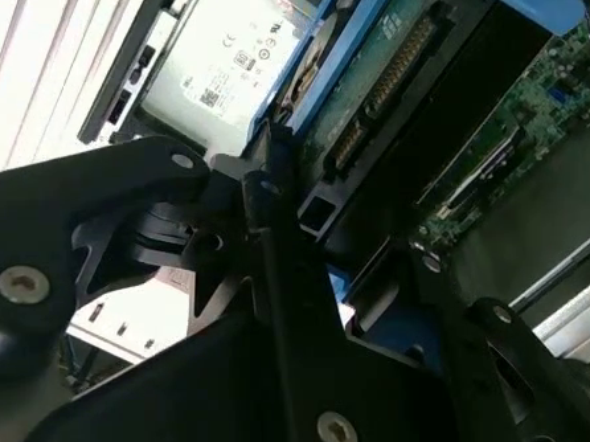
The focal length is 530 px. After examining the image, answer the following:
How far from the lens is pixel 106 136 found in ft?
1.144

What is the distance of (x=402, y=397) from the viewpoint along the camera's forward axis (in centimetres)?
8.2

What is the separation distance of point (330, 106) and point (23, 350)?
0.340 ft

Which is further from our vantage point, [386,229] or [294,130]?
[294,130]

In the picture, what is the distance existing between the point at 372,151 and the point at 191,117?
24.8 centimetres

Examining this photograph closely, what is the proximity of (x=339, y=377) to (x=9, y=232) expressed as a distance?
0.051 meters

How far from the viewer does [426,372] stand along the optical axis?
9.1 cm

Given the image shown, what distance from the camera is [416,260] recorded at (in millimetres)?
123

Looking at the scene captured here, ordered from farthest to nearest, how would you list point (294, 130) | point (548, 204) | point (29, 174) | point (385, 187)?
1. point (548, 204)
2. point (294, 130)
3. point (385, 187)
4. point (29, 174)

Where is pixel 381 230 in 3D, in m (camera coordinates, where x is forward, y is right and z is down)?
(0.132, 0.022, 0.002)

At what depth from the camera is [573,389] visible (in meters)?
0.103

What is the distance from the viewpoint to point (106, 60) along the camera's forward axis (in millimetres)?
319

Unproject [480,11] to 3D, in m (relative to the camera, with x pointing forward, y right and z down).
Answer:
(0.107, 0.038, -0.043)

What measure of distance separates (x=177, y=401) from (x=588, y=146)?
1.557 feet

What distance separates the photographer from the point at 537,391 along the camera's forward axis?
0.332 feet

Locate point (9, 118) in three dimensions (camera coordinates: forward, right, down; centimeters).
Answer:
(53.3, -29.4, -10.6)

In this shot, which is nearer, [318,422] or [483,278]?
[318,422]

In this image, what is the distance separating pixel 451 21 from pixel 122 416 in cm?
9.6

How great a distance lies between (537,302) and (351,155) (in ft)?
1.075

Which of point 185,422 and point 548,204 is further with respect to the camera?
point 548,204

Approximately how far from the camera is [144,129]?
0.347m

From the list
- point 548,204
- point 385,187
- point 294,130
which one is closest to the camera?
point 385,187

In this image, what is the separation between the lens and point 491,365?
92 mm
